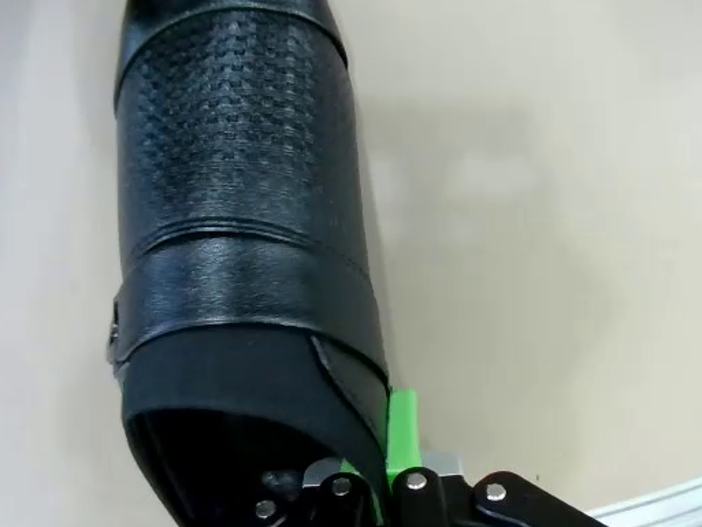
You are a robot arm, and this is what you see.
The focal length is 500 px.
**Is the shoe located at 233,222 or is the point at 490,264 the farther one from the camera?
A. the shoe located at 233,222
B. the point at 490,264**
B

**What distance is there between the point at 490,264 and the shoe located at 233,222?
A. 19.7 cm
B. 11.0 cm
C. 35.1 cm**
B

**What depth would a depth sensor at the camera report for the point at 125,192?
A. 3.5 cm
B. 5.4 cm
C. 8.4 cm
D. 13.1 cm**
D

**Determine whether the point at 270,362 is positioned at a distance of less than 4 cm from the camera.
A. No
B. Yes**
A

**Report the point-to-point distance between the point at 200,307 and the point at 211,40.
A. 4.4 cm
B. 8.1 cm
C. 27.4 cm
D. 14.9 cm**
B

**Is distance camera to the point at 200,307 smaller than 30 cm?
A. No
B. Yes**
B

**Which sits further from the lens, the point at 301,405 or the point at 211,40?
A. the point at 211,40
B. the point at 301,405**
A

